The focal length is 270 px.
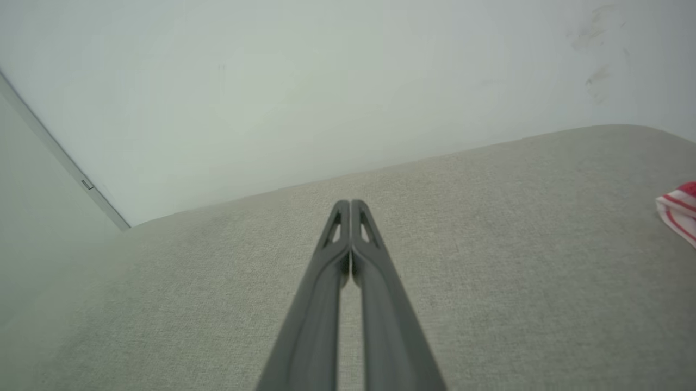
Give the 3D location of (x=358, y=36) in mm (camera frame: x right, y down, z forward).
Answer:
(24, -316, 533)

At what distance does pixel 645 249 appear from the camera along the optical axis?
204 millimetres

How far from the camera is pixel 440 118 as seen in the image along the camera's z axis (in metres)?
0.593

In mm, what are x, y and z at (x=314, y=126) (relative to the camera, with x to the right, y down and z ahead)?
(-78, -163, 650)

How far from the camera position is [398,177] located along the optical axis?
0.423 m

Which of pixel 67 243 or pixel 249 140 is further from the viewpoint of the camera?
pixel 67 243

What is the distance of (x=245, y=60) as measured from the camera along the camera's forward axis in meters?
0.593

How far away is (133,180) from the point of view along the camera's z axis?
0.852 metres

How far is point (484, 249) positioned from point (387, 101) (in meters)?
0.428

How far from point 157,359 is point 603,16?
83.4cm

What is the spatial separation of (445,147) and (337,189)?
12.48 inches

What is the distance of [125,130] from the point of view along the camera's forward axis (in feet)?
2.463

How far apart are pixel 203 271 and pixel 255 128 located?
421 millimetres

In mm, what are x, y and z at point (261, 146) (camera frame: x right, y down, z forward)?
(-225, -122, 704)

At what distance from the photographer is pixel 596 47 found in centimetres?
47.8

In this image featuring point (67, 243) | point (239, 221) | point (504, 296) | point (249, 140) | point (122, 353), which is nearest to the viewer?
point (504, 296)

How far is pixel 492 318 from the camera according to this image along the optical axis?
0.197 meters

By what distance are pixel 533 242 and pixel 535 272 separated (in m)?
0.035

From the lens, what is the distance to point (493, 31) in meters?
0.493

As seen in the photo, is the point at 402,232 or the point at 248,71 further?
the point at 248,71

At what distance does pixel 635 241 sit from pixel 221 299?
0.401 meters

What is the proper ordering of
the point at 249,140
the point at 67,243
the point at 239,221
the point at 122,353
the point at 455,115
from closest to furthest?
the point at 122,353, the point at 239,221, the point at 455,115, the point at 249,140, the point at 67,243

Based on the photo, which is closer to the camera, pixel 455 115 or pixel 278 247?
pixel 278 247
